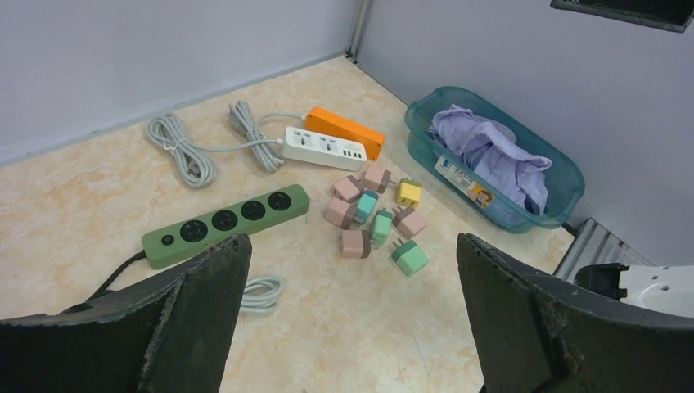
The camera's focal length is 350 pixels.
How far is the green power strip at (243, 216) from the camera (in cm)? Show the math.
Real size ≈ 24.6 cm
Edge pixels: (145, 254), (305, 193)
Size in pixels = sqrt((305 - 145)^2 + (254 - 193)^2) = 171 px
Distance from the camera = focal length * real size / size in pixels = 350 * 24.6 / 171 = 50.4 cm
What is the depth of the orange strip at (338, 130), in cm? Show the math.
Real size ≈ 15.9 cm
Edge pixels: (307, 116), (381, 149)
Size in pixels = sqrt((381 - 307)^2 + (149 - 116)^2) = 81 px
Distance from the camera = focal length * real size / size in pixels = 350 * 15.9 / 81 = 68.7 cm
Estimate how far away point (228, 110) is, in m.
0.714
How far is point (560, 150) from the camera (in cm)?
75.4
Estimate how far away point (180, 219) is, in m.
0.541
